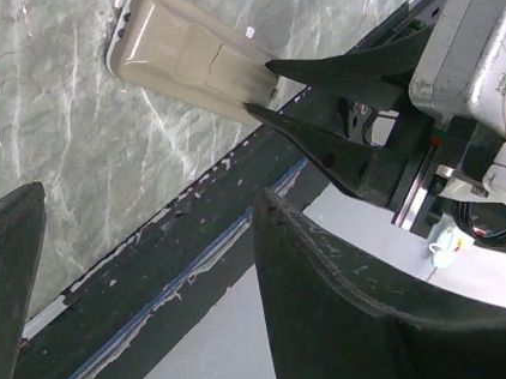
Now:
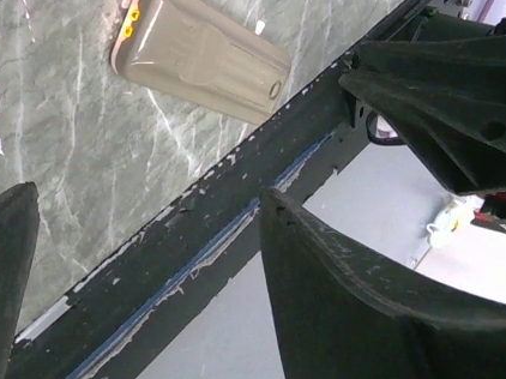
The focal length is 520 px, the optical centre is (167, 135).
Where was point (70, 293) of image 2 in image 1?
[67, 292]
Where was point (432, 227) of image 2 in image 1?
[434, 246]
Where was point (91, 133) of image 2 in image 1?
[87, 129]
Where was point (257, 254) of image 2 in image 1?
[252, 260]
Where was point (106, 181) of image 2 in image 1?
[101, 179]
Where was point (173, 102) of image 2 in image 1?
[166, 102]
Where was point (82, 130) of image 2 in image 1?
[77, 125]
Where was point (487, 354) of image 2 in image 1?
on the gripper
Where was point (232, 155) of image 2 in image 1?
[226, 159]
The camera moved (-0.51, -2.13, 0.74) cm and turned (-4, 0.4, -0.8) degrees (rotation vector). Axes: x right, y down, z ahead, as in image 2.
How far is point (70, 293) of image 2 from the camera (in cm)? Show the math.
Same point in image 1: (67, 292)
Lens distortion: small
Without the rotation = (67, 292) rotated by (4, -0.4, 0.8) degrees = (63, 252)
Disparity in y = 252 - 293 = -41 px
Pixels from centre = 252 - 135 = 117 px
Depth = (focal length * move down - pixels from centre * move ahead) / disparity = (520 * (-2.13) - 117 * 0.74) / (-41) = (-1107.6 - 86.58) / (-41) = -1194.18 / (-41) = 29.1 cm
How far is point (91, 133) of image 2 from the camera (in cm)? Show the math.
Same point in image 1: (87, 129)
Lens distortion: small
Without the rotation = (87, 129) rotated by (4, -0.4, 0.8) degrees = (83, 91)
Disparity in y = 91 - 133 = -42 px
Pixels from centre = 91 - 135 = -44 px
Depth = (focal length * move down - pixels from centre * move ahead) / disparity = (520 * (-2.13) - (-44) * 0.74) / (-42) = (-1107.6 - (-32.56)) / (-42) = -1075.04 / (-42) = 25.6 cm
